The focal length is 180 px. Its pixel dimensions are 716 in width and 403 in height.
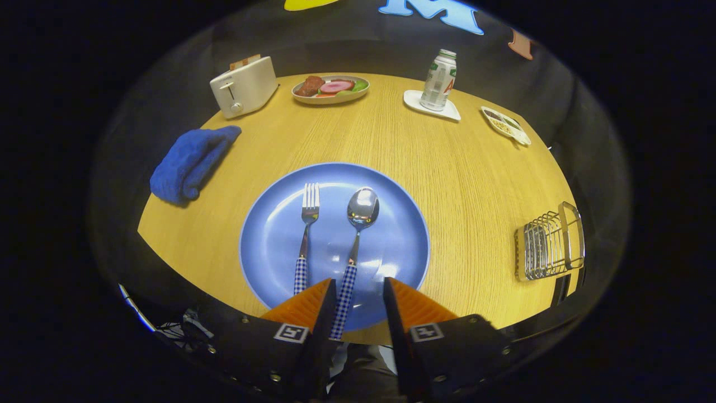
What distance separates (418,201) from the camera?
0.243 meters

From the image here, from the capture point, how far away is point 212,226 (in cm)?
21.3

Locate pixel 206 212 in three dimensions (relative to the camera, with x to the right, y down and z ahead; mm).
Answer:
(-261, 8, 223)

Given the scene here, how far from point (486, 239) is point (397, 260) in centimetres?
14.0

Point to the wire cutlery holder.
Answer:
(550, 242)

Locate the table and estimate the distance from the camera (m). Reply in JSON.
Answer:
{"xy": [465, 184], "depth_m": 0.258}

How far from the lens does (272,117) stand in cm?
34.3

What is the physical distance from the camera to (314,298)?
0.110m

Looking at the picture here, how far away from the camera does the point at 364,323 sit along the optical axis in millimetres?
147

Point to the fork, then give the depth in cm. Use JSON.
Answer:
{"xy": [306, 235], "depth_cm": 20.2}

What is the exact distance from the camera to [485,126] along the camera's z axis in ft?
1.140

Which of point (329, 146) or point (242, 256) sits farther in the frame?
point (329, 146)

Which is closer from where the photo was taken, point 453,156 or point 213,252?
point 213,252

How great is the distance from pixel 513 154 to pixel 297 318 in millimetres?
502

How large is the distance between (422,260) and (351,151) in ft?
0.711

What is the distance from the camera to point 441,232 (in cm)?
22.3

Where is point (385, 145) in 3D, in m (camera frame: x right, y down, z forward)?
(0.039, -0.124, 0.294)

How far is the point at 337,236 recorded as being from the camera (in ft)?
0.687

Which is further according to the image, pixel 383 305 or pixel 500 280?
pixel 500 280

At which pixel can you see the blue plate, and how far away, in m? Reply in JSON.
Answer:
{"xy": [263, 235], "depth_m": 0.195}

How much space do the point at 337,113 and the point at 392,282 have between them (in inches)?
14.75
